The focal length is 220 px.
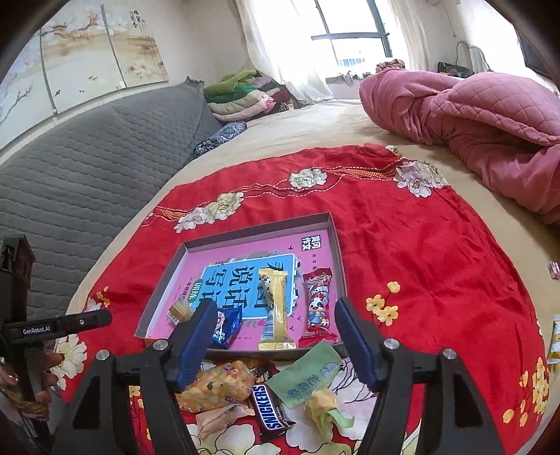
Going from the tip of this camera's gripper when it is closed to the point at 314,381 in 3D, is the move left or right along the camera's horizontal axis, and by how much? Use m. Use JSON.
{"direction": "right", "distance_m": 0.034}

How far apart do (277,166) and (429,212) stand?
1.435 feet

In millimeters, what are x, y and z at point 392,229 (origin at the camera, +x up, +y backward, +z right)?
(25, -310, 185)

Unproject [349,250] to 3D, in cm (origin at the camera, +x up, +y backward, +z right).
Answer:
(-0.8, -30.7, 10.7)

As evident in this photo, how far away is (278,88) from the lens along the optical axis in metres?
1.975

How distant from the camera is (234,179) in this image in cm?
63.1

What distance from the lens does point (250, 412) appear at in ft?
0.546

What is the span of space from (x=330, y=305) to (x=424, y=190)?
0.322 metres

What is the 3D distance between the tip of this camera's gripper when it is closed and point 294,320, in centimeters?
13.3

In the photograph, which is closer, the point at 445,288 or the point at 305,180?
the point at 445,288

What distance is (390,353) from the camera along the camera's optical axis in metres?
0.067

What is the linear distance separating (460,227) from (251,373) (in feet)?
1.236

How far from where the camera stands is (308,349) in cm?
18.6

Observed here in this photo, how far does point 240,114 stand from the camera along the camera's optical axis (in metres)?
1.599

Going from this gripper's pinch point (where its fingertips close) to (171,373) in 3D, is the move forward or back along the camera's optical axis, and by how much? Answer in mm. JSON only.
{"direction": "back", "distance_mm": 67}

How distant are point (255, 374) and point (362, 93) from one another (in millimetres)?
861

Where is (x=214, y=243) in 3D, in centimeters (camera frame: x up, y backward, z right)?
(0.3, -41.1, -12.4)

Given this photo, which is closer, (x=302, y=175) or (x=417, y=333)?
(x=417, y=333)

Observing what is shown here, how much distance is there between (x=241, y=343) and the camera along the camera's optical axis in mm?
244

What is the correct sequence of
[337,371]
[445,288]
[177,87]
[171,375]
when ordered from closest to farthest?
1. [171,375]
2. [337,371]
3. [445,288]
4. [177,87]

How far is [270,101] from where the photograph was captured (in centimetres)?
161.1

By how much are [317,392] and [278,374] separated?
44 millimetres

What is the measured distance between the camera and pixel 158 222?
58.5 centimetres

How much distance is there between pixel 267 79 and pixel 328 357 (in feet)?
8.468

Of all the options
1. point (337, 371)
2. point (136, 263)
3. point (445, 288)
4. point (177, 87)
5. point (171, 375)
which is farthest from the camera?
point (177, 87)

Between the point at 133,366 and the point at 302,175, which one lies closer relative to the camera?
the point at 133,366

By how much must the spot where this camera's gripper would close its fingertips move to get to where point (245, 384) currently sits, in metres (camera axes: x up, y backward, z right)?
(-0.097, -0.043, -0.032)
